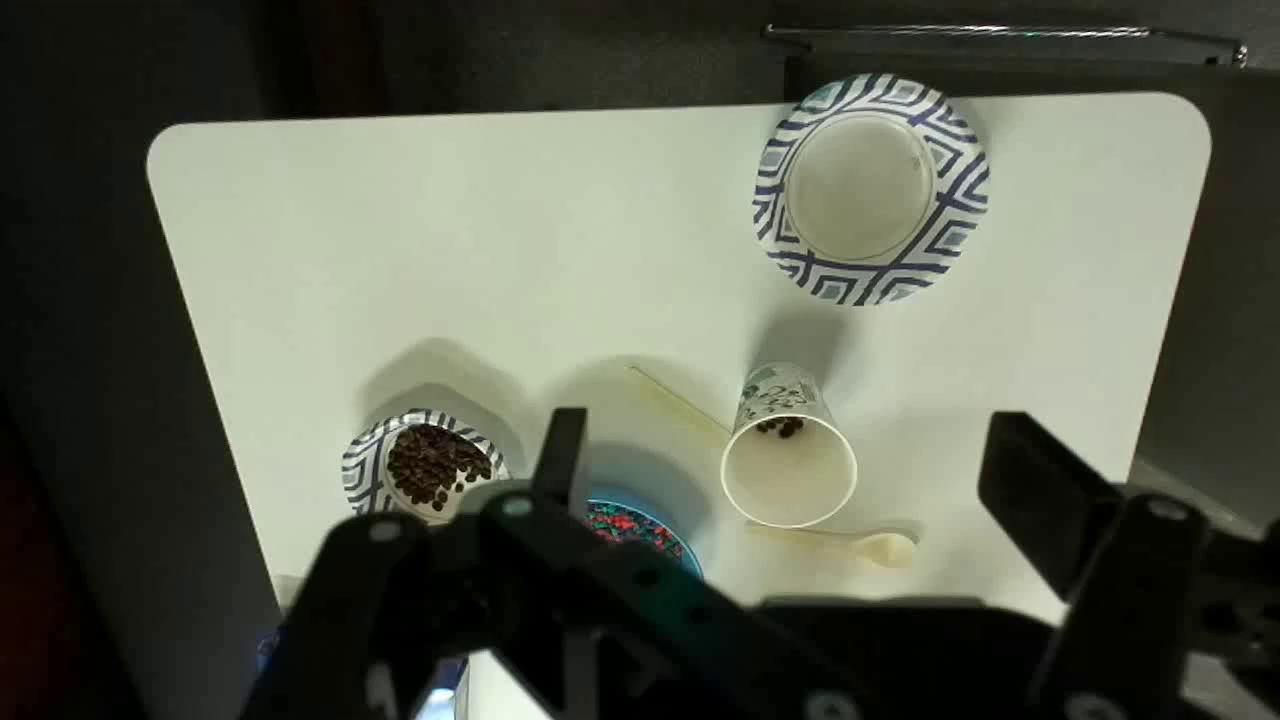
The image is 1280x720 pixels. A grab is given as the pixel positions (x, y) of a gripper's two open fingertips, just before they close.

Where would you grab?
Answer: [[395, 392], [441, 469]]

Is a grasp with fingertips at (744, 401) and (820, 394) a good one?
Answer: No

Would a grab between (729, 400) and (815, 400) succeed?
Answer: No

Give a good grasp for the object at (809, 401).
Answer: [[721, 424], [842, 397]]

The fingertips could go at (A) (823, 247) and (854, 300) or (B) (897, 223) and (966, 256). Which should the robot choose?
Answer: B

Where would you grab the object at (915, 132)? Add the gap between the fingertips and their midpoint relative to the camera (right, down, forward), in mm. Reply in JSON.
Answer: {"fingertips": [[858, 312], [859, 239]], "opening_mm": 54, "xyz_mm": [152, -62, 524]}

